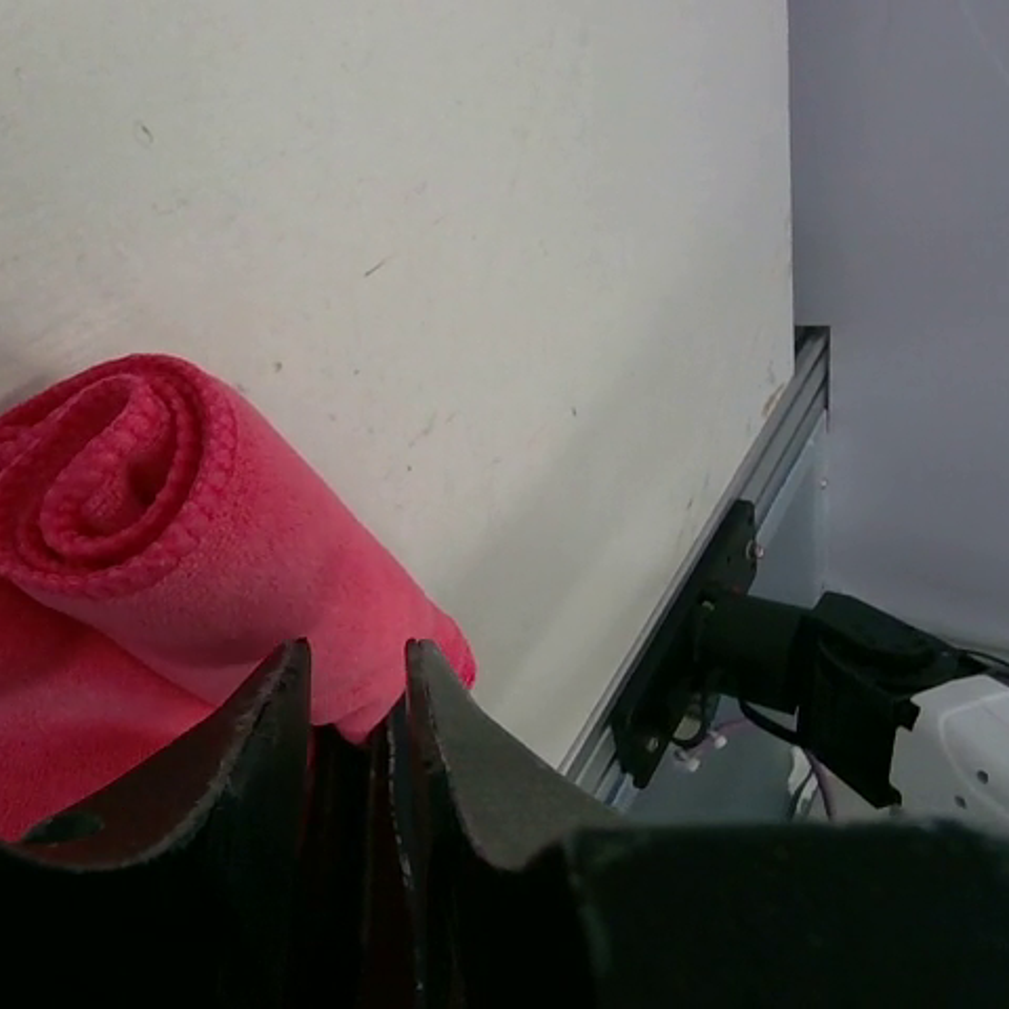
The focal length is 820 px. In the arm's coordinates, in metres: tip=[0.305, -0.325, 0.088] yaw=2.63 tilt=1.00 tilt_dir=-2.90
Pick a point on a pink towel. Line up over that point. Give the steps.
Pink towel: pixel (108, 558)
Going straight down, the gripper lands at: (305, 627)
Error right in the image: about -0.030 m
Error up in the image: about 0.017 m
Image right, in the arm's axes = (cos(yaw), sin(yaw)) = (cos(2.63), sin(2.63)) = (-0.872, 0.490)
Image up, in the arm's axes = (-sin(yaw), cos(yaw)) = (-0.490, -0.872)
Move = error right * image right + error up * image up = -0.030 * (-0.872, 0.490) + 0.017 * (-0.490, -0.872) = (0.018, -0.030) m
Goal = tip + move = (0.305, -0.325) + (0.018, -0.030) = (0.323, -0.355) m
Length of the move = sqrt(0.018^2 + (-0.030)^2) = 0.035 m
Lined up before moving (within 0.02 m)? 0.035 >= 0.02, so no
